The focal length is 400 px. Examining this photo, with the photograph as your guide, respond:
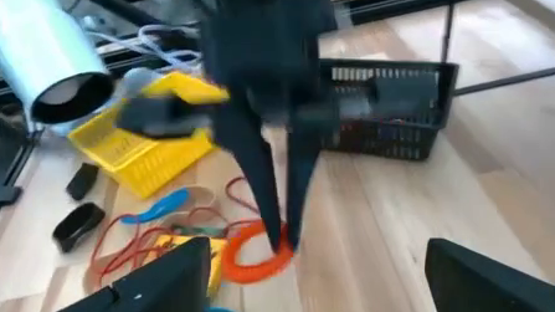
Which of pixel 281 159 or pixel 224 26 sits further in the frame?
pixel 281 159

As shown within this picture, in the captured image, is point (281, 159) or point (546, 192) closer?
point (546, 192)

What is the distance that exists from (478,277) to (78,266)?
0.377 meters

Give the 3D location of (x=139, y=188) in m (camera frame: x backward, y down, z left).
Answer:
(-0.417, 0.034, 0.143)

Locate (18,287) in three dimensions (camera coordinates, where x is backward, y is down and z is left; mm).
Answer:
(-363, 122, 240)

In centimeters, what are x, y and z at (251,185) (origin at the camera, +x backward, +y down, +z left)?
(-24.1, 1.8, 1.6)

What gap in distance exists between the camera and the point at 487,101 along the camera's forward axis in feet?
1.495

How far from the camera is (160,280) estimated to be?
0.076m

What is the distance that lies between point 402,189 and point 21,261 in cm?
37.6

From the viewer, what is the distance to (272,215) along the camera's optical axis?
0.241 meters

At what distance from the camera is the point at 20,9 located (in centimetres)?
50.9

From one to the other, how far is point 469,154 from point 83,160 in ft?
1.472

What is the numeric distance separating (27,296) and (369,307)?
30.0 cm

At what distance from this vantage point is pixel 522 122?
417 millimetres

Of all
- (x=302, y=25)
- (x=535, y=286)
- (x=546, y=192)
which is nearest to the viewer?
(x=535, y=286)

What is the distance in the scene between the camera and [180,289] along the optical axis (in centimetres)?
8.2

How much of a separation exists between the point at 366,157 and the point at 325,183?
0.182 ft

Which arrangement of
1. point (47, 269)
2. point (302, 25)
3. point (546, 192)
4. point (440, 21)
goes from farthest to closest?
point (440, 21) > point (47, 269) > point (546, 192) > point (302, 25)

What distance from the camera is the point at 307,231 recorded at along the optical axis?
356 millimetres

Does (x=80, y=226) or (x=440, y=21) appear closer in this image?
(x=80, y=226)

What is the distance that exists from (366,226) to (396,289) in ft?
0.213

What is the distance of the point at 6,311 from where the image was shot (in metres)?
0.344

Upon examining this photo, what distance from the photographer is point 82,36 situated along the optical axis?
0.535m
